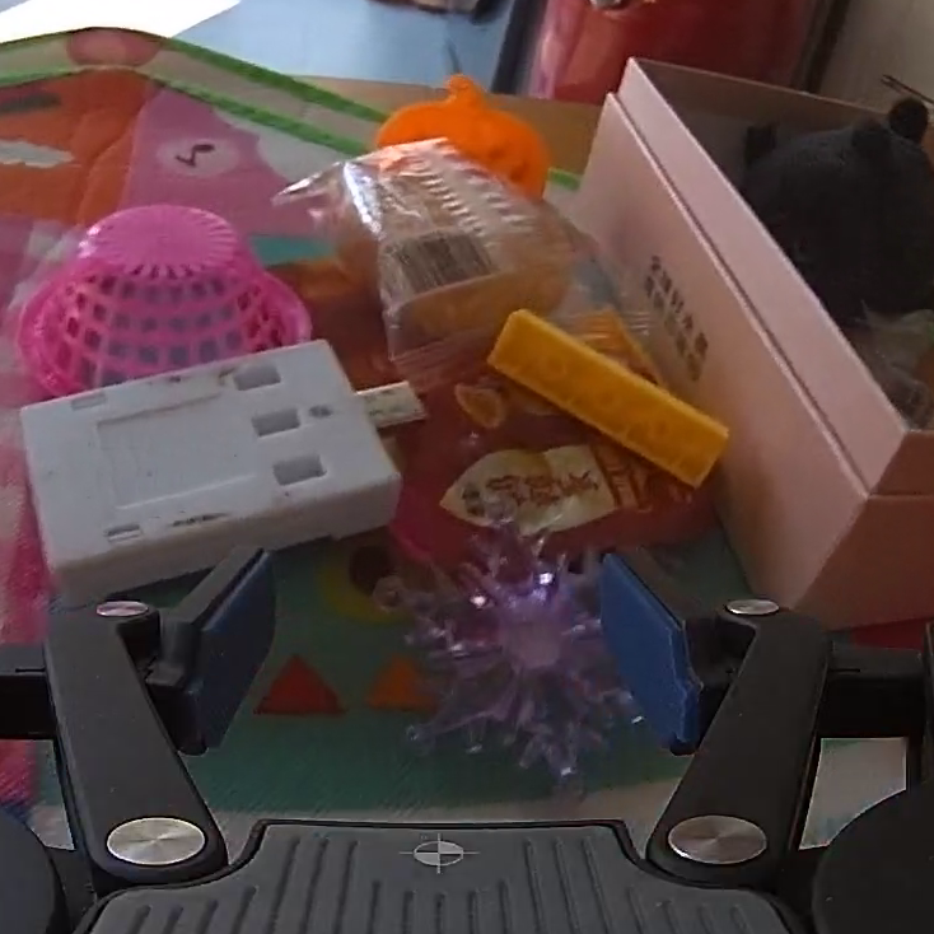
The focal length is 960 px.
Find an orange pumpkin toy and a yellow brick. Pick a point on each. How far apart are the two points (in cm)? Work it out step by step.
Orange pumpkin toy: pixel (466, 132), depth ≈ 32.3 cm
Yellow brick: pixel (606, 393), depth ≈ 23.9 cm
Offset in the image plane ≈ 9.0 cm
Depth offset = 32.3 − 23.9 = 8.4 cm
Straight-line distance = √(offset in the image plane² + depth offset²) = √(9.0² + 8.4²) = 12.3 cm
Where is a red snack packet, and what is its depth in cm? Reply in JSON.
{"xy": [536, 489], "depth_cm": 22.5}
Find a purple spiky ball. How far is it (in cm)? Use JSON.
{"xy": [523, 667], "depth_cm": 19.5}
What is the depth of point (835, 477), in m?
0.203
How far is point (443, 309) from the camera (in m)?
0.250
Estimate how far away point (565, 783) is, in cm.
17.9
